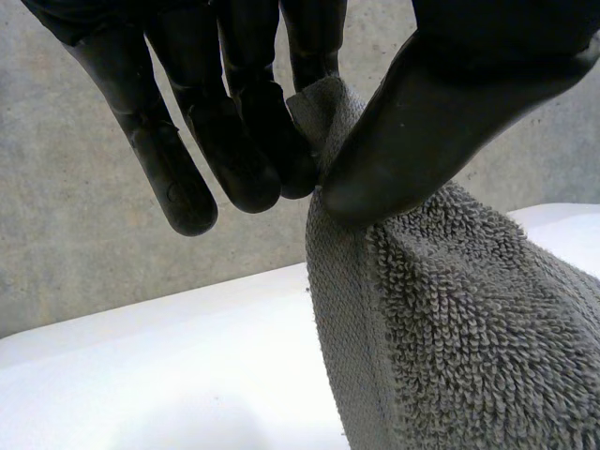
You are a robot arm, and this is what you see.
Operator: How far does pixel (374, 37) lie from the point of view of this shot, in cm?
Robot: roughly 73.9cm
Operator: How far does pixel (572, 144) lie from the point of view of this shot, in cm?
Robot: roughly 95.1cm
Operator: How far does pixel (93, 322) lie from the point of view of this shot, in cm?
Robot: roughly 57.7cm
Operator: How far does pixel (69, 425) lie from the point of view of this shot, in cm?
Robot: roughly 31.0cm
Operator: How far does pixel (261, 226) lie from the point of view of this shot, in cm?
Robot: roughly 70.5cm
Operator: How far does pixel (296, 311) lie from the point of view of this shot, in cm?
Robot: roughly 48.4cm
